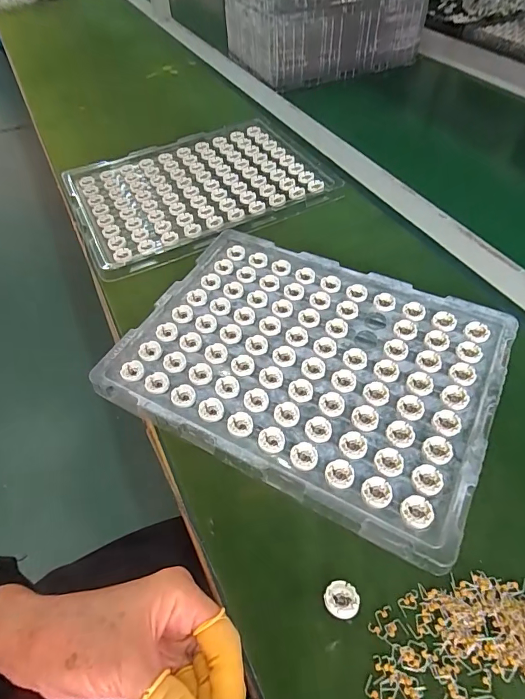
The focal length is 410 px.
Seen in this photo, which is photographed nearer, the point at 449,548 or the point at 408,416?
the point at 449,548

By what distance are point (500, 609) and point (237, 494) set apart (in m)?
0.20

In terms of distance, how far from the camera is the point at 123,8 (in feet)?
4.10

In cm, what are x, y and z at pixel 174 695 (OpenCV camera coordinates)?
(-4.3, 17.2, 20.4)

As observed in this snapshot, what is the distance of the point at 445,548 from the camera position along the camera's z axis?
28.8 centimetres

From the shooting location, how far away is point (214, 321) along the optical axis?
43.5 cm

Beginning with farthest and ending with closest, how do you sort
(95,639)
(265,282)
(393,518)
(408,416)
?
1. (265,282)
2. (408,416)
3. (393,518)
4. (95,639)

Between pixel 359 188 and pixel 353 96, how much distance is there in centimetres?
47.4

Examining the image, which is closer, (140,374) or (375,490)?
(375,490)

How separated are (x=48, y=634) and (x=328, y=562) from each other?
0.18 m

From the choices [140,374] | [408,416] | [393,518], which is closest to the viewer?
[393,518]

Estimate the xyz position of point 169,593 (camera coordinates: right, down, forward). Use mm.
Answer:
(-52, 138, 231)

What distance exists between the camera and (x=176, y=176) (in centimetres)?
61.8

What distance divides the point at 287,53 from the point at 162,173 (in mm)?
383

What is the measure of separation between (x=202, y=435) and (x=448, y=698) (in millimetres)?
242

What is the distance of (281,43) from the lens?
2.492ft

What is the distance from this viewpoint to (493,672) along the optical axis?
259 mm

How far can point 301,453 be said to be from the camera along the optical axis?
0.34 m

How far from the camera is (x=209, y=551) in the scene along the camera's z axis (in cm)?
31.4

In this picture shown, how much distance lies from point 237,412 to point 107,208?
0.38 meters

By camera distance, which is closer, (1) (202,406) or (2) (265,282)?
(1) (202,406)

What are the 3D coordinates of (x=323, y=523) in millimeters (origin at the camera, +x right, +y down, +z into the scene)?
(47, 135, 318)

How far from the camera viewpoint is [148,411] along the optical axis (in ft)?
1.22
